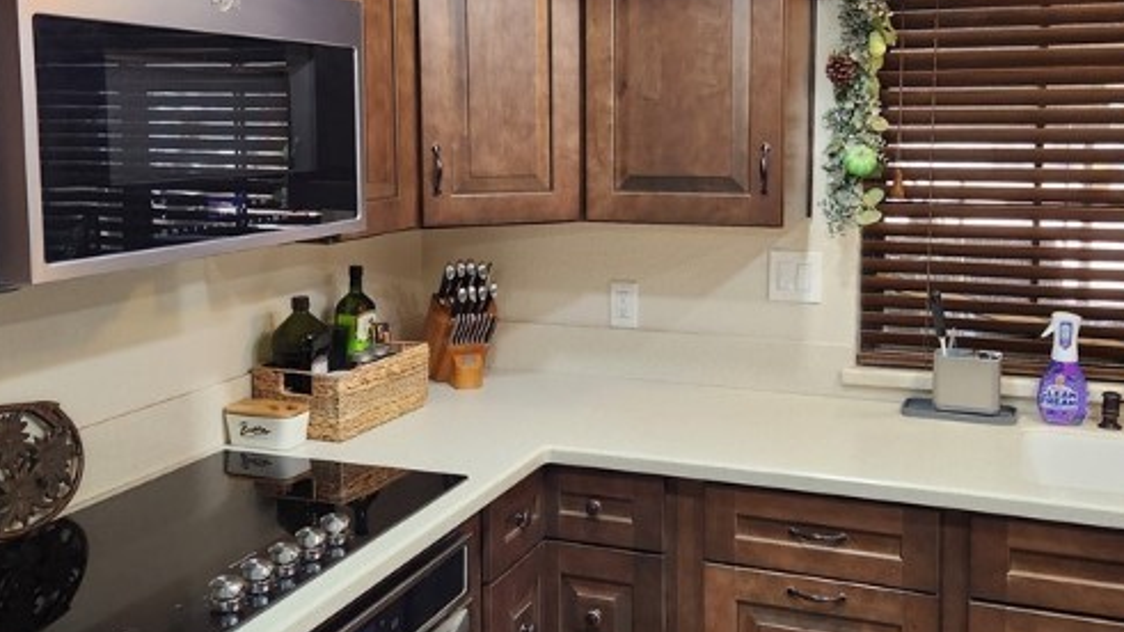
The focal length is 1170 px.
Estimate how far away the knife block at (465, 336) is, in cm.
302.7
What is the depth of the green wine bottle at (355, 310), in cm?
276.4
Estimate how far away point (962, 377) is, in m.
2.644
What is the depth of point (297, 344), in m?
2.528
